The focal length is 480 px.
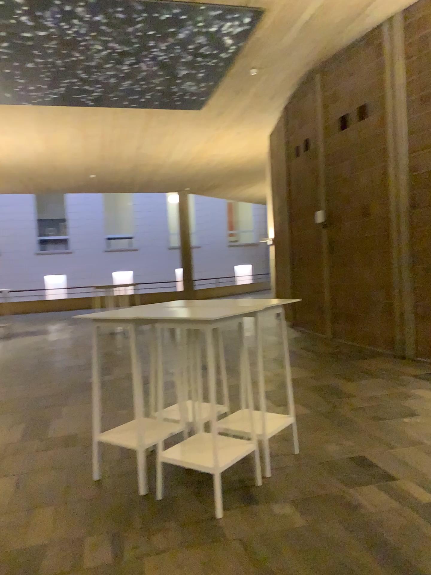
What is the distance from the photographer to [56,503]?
3057 millimetres

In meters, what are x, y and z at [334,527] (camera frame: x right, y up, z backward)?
(0.65, -1.34, -2.59)

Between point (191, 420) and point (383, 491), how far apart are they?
56.8 inches

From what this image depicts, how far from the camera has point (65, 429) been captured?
4.38 m

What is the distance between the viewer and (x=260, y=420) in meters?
3.46

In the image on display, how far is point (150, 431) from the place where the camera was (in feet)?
11.1

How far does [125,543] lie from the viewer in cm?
256

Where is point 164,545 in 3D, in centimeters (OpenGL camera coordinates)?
(-27, -140, -253)

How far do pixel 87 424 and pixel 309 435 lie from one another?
80.3 inches

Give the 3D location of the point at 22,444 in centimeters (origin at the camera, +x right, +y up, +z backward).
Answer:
(-165, -141, -411)

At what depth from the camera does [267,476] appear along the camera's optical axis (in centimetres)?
325

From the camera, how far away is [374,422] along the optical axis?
4.18 metres

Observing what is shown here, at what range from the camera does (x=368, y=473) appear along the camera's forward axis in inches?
126

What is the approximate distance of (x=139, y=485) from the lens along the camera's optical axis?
3.18 metres
